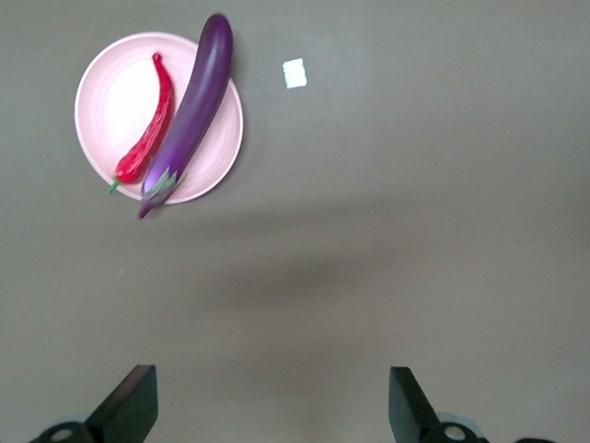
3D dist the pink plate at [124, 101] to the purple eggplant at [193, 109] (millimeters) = 110
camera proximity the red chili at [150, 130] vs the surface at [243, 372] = red chili at [150, 130]
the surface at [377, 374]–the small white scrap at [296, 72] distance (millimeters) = 436
